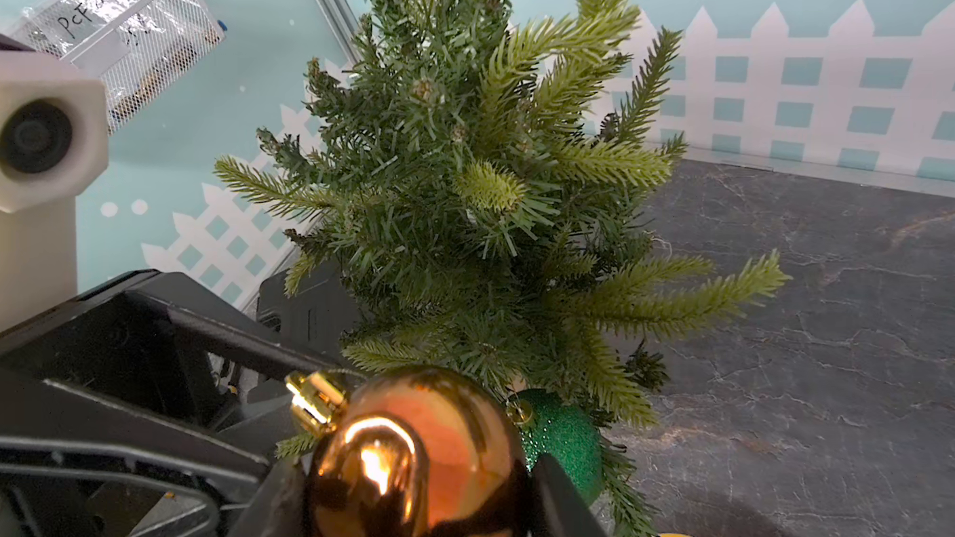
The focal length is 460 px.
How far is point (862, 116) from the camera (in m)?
0.452
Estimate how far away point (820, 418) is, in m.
0.359
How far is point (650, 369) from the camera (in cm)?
23.0
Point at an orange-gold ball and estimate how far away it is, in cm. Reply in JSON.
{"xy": [416, 489], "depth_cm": 7.2}
